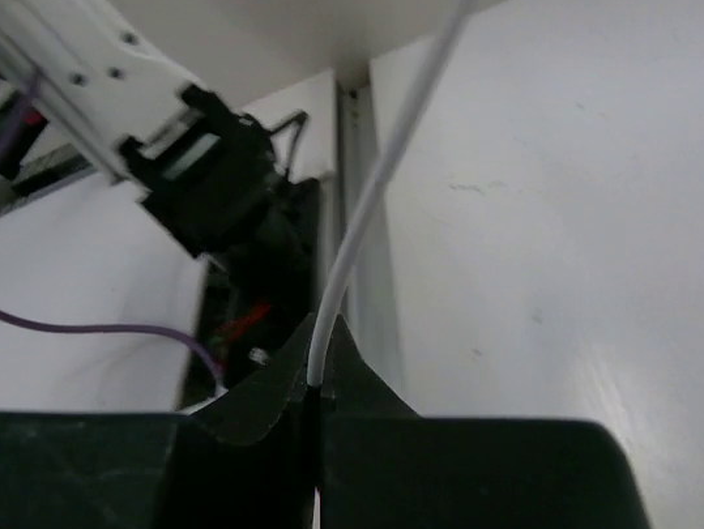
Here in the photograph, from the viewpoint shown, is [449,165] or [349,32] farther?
[349,32]

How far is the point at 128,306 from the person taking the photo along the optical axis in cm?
46.7

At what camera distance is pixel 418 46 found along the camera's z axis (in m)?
0.553

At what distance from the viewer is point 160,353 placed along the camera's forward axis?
40.9 centimetres

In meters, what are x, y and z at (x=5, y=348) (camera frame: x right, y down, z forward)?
(-0.354, 0.086, 0.514)

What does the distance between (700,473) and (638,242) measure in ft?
0.426

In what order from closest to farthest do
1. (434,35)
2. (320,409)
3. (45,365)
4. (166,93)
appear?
(320,409) < (166,93) < (45,365) < (434,35)

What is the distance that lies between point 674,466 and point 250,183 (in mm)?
257

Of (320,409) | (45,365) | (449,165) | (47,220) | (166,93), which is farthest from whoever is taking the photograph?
(47,220)

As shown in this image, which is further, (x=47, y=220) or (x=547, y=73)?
(x=47, y=220)

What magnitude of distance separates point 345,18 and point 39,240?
469mm

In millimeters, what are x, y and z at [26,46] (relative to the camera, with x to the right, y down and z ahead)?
(-171, -115, 263)

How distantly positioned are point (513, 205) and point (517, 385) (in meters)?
0.134

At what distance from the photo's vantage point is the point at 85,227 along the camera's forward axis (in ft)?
2.001

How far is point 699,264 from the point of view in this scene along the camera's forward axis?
0.893 feet

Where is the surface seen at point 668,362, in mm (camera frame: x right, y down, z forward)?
(153, 48, 249)

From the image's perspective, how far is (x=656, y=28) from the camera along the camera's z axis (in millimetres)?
407

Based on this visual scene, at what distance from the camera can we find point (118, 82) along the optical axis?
272mm

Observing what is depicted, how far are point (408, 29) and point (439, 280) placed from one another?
341 mm

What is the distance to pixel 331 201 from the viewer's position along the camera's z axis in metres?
0.440

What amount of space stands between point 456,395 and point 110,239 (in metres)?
0.443

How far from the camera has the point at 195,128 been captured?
0.944 feet

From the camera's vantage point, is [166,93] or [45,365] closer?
[166,93]
